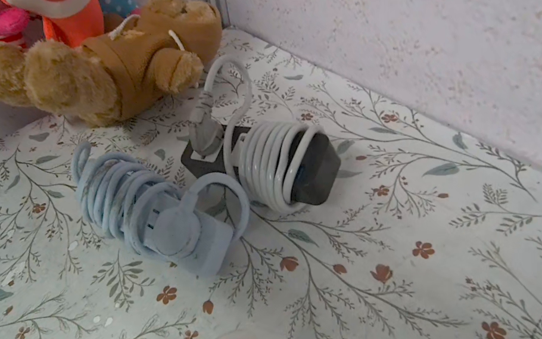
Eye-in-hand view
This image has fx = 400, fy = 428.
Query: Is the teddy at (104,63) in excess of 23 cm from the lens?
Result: yep
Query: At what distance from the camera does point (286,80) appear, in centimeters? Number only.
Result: 55.5
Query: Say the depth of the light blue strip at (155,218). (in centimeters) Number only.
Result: 33.5
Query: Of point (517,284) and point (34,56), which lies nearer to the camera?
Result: point (517,284)
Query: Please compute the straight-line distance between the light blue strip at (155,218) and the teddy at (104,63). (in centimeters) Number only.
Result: 24.0
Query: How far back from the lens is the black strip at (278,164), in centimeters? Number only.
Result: 33.5
